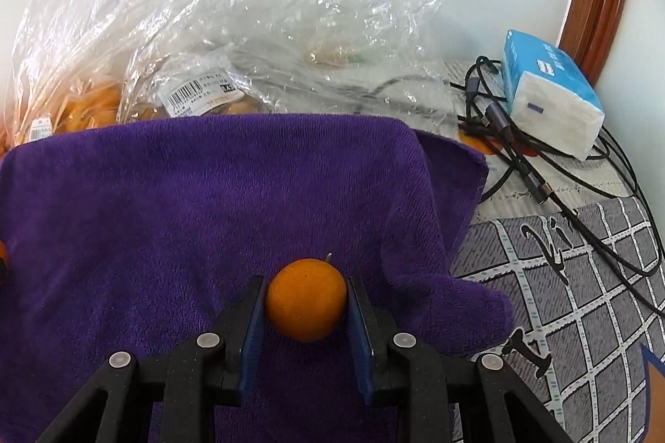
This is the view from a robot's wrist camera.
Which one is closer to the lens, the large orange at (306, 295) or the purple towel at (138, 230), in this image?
The large orange
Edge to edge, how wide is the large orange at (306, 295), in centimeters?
About 2.8 cm
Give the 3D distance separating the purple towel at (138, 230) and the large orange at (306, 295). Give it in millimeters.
About 110 mm
